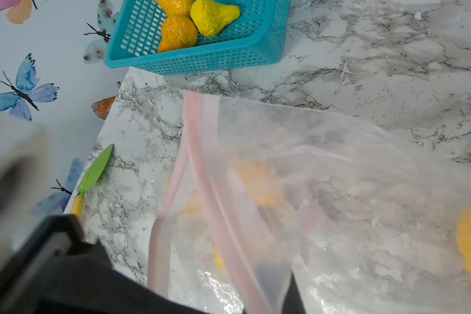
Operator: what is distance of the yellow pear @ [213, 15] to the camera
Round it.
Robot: Approximately 0.48 m.
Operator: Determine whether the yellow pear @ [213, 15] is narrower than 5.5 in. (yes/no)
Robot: Yes.
